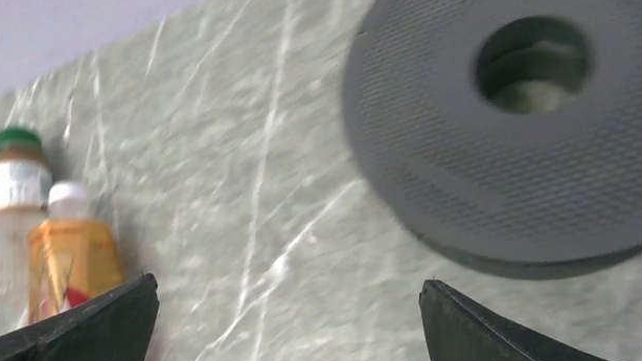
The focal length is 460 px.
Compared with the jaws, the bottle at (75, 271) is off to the left.
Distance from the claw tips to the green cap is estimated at 16 inches.
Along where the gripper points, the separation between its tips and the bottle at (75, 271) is 4 inches.
